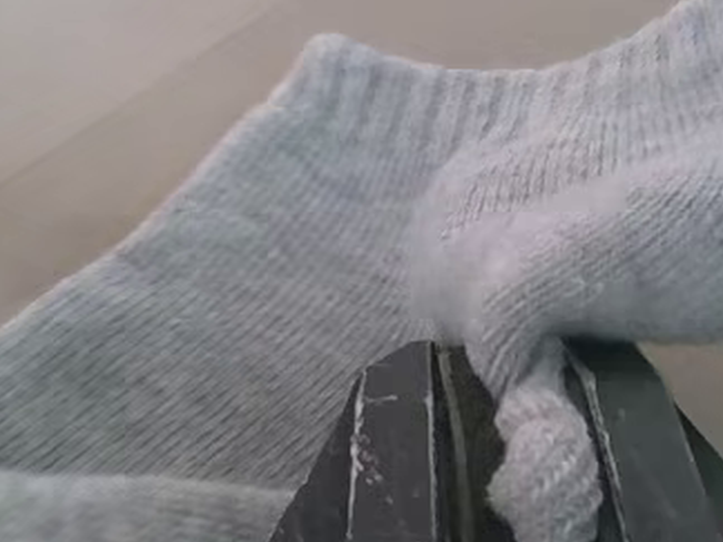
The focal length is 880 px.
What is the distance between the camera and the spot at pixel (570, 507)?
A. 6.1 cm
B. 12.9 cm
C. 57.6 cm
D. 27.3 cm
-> A
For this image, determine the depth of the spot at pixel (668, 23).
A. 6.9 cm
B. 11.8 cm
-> B
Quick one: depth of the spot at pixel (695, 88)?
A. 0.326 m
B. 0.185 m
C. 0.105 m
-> C
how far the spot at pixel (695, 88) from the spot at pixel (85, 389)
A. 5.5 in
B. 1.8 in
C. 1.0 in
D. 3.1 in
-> D
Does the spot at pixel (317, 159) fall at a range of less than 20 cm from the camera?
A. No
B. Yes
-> B
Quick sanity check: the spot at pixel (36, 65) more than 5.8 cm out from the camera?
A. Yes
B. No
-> A
